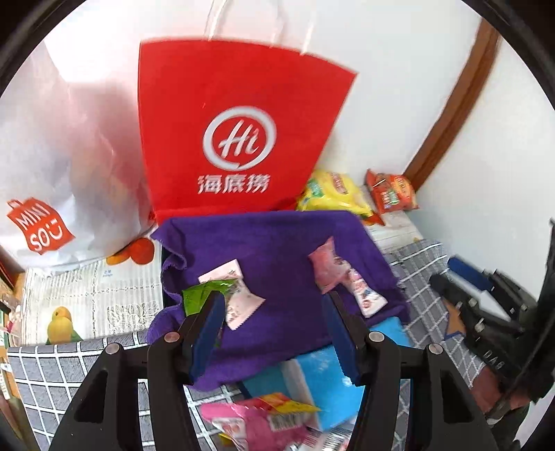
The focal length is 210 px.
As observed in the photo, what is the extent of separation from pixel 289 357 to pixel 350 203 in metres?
0.318

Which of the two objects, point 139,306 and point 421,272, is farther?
point 421,272

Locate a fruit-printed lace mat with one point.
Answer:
[90,295]

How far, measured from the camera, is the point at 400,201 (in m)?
0.495

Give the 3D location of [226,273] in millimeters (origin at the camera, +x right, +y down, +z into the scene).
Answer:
(-59, 42, 264)

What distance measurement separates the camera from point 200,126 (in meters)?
0.192

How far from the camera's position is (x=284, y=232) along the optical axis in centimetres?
34.7

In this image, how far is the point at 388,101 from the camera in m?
0.337

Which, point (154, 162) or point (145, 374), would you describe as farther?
point (154, 162)

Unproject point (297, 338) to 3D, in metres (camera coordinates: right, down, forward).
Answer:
(0.030, 0.121, 0.243)

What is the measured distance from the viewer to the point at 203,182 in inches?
10.02

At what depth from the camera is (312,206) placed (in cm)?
37.3

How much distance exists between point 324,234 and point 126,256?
324 mm

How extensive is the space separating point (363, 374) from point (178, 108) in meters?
0.241

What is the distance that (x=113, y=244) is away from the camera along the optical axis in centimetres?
23.7

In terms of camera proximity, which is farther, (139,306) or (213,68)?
(139,306)

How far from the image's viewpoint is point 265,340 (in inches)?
9.25

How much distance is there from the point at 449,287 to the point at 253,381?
0.724 feet
